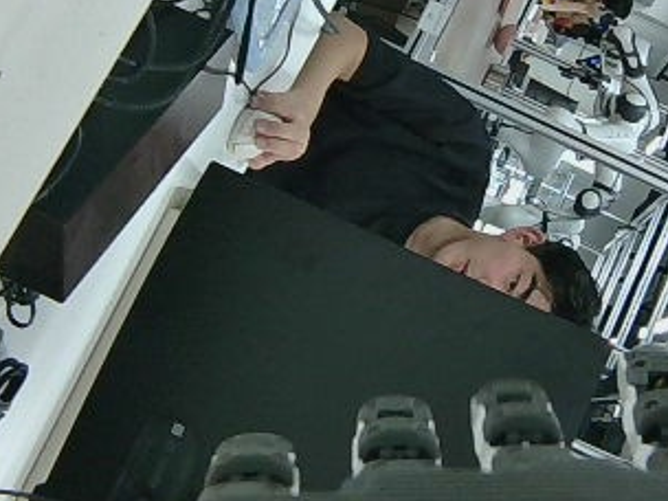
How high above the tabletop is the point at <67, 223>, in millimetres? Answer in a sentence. Its height is 0 mm.
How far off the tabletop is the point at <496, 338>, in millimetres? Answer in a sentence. Its height is 264 mm.
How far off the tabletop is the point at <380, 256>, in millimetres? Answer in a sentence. It's 171 mm up.
